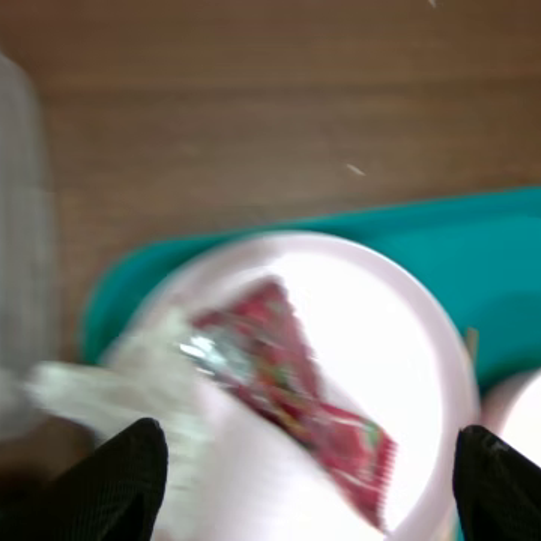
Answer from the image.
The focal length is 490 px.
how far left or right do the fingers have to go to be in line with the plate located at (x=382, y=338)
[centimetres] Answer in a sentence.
The left-right offset of the plate located at (x=382, y=338) with respect to the end effector is 3.9 centimetres right.
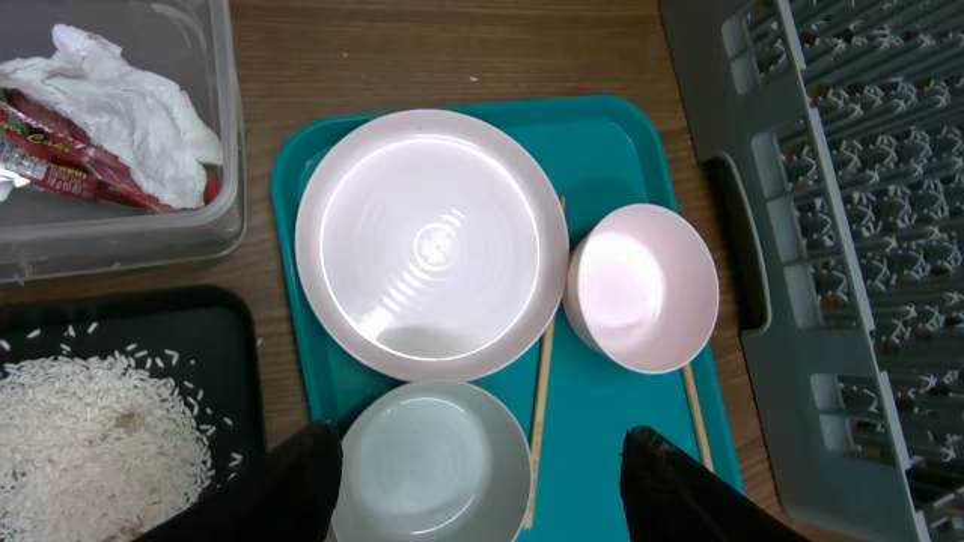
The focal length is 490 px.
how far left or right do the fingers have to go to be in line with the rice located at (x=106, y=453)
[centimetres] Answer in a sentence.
The left-right offset of the rice located at (x=106, y=453) with respect to the end effector is 20.9 centimetres left.
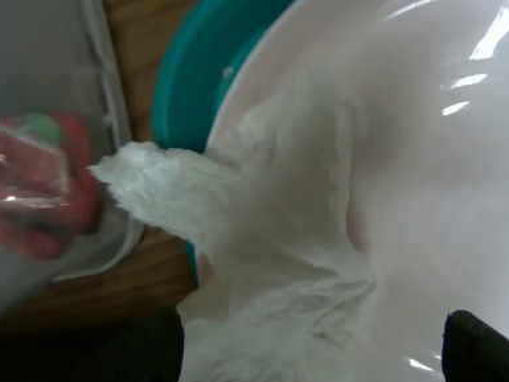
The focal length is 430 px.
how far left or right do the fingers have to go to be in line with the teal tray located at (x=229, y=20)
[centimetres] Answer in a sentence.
The left-right offset of the teal tray located at (x=229, y=20) with respect to the end effector is 2.6 centimetres left.
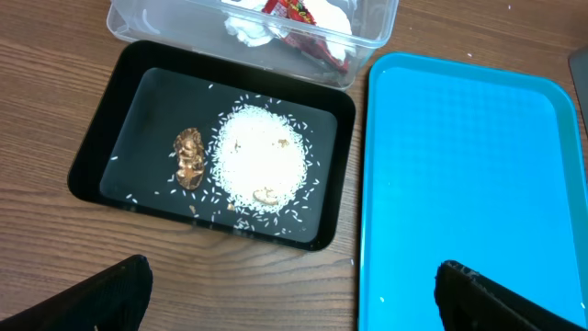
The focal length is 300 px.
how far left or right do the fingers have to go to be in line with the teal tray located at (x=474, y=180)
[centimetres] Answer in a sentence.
The left-right offset of the teal tray located at (x=474, y=180) with respect to the end effector is 23.3 centimetres right.
